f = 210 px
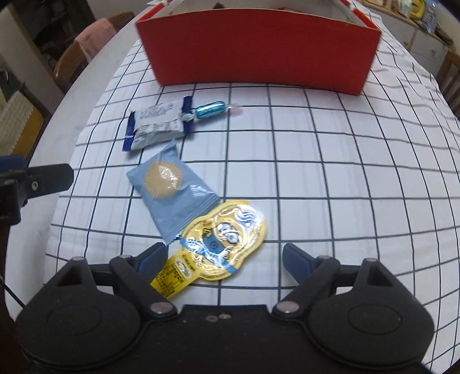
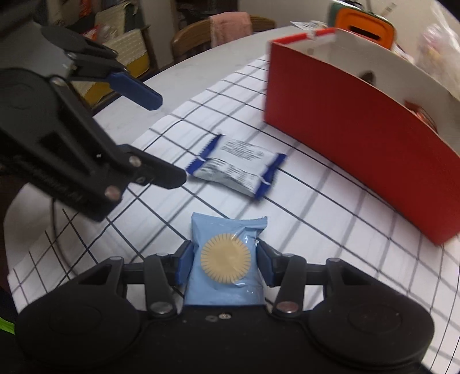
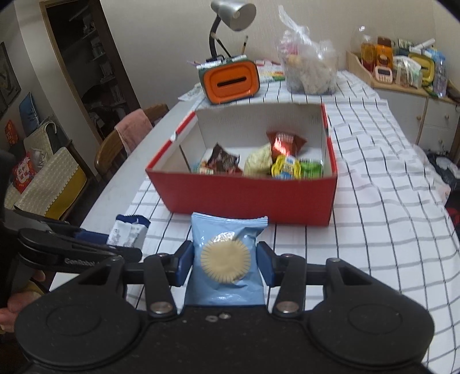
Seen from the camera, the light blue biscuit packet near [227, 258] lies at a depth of 125mm.
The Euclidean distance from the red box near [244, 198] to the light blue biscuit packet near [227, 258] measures 174mm.
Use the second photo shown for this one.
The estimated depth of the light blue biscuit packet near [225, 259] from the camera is 125mm.
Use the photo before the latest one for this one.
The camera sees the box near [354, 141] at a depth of 175mm.
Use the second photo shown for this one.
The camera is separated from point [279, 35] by 477mm.
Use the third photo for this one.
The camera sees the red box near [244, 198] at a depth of 293mm.
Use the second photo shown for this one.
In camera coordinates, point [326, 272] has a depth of 81mm.
